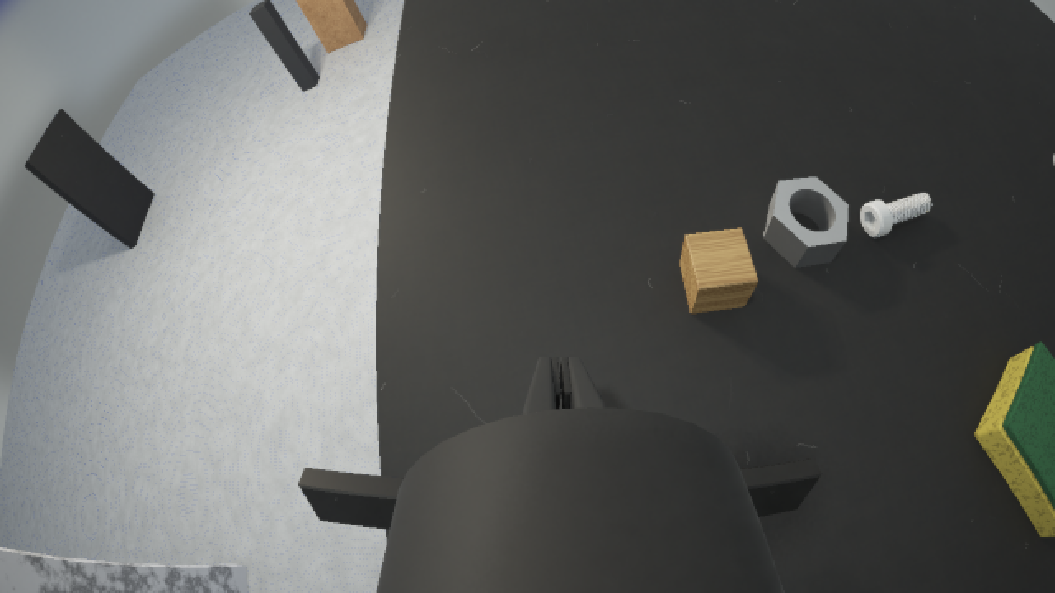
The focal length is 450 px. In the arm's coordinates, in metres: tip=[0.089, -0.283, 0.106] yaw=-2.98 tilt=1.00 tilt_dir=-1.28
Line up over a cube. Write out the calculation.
Cube: at (717, 270)
Where the gripper would land, going straight down: (576, 404)
Offset right in the image ≈ 0.063 m
Offset up in the image ≈ 0.044 m
Image right, in the arm's axes = (cos(yaw), sin(yaw)) = (cos(-2.98), sin(-2.98)) = (-0.987, -0.161)
Image up, in the arm's axes = (-sin(yaw), cos(yaw)) = (0.161, -0.987)
Move = offset right × image right + offset up × image up = 0.063 × (-0.987, -0.161) + 0.044 × (0.161, -0.987) = (-0.055, -0.054) m
Goal = tip + move = (0.089, -0.283) + (-0.055, -0.054) = (0.034, -0.337) m
Length of the move = √((-0.055)² + (-0.054)²) = 0.077 m
Lined up to begin with (within 0.02 m)? 0.077 ≥ 0.02, so no
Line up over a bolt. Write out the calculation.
Bolt: at (884, 216)
Where the gripper would land, going straight down: (576, 404)
Offset right in the image ≈ 0.165 m
Offset up in the image ≈ 0.071 m
Image right, in the arm's axes = (cos(yaw), sin(yaw)) = (cos(-2.98), sin(-2.98)) = (-0.987, -0.161)
Image up, in the arm's axes = (-sin(yaw), cos(yaw)) = (0.161, -0.987)
Move = offset right × image right + offset up × image up = 0.165 × (-0.987, -0.161) + 0.071 × (0.161, -0.987) = (-0.151, -0.097) m
Goal = tip + move = (0.089, -0.283) + (-0.151, -0.097) = (-0.062, -0.380) m
Length of the move = √((-0.151)² + (-0.097)²) = 0.179 m
Lined up to begin with (within 0.02 m)? 0.179 ≥ 0.02, so no
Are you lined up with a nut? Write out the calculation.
Nut: at (815, 208)
Where the gripper would land, going straight down: (576, 404)
Offset right in the image ≈ 0.129 m
Offset up in the image ≈ 0.084 m
Image right, in the arm's axes = (cos(yaw), sin(yaw)) = (cos(-2.98), sin(-2.98)) = (-0.987, -0.161)
Image up, in the arm's axes = (-sin(yaw), cos(yaw)) = (0.161, -0.987)
Move = offset right × image right + offset up × image up = 0.129 × (-0.987, -0.161) + 0.084 × (0.161, -0.987) = (-0.114, -0.104) m
Goal = tip + move = (0.089, -0.283) + (-0.114, -0.104) = (-0.025, -0.387) m
Length of the move = √((-0.114)² + (-0.104)²) = 0.154 m
Lined up (within 0.02 m)? 0.154 ≥ 0.02, so no
